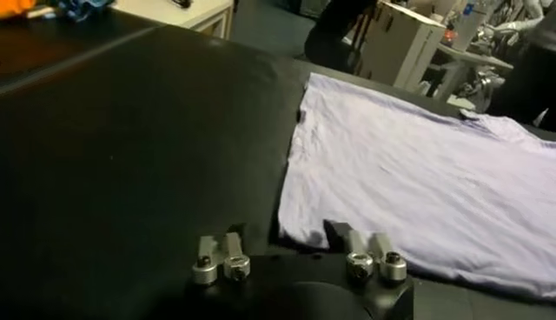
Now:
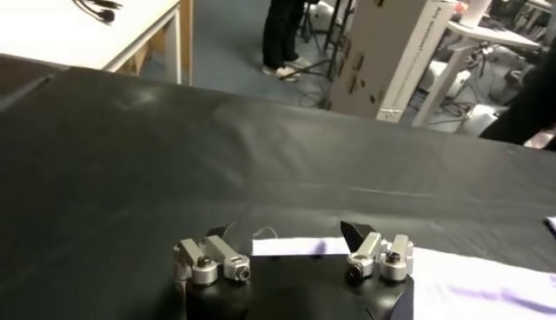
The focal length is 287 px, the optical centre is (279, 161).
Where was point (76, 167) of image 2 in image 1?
[180, 61]
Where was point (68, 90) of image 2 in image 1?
[168, 34]
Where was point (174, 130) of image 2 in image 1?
[229, 58]
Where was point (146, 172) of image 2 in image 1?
[216, 69]
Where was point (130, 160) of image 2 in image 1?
[207, 64]
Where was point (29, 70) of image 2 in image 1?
[146, 22]
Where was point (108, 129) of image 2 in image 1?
[193, 51]
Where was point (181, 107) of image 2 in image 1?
[233, 51]
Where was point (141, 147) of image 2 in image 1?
[212, 60]
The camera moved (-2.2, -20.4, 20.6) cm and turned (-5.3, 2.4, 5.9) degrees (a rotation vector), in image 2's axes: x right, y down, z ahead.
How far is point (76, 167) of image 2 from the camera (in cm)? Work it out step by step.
Same point in image 1: (180, 61)
Lens distortion: small
With the camera's turn undone = (180, 61) rotated by (5.3, -2.4, -5.9) degrees = (151, 40)
Shift in y = 40 - 167 = -127 px
Pixels from centre = 40 - 161 = -121 px
Depth = (focal length * move down - pixels from centre * move ahead) / shift = (287 * (-20.4) - (-121) * 20.6) / (-127) = (-5854.8 - (-2492.6)) / (-127) = -3362.2 / (-127) = 26.5 cm
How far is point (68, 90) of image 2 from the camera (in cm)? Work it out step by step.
Same point in image 1: (168, 34)
Lens distortion: small
With the camera's turn undone = (168, 34) rotated by (5.3, -2.4, -5.9) degrees = (134, 12)
Shift in y = 12 - 90 = -78 px
Pixels from centre = 12 - 161 = -149 px
Depth = (focal length * move down - pixels from centre * move ahead) / shift = (287 * (-20.4) - (-149) * 20.6) / (-78) = (-5854.8 - (-3069.4)) / (-78) = -2785.4 / (-78) = 35.7 cm
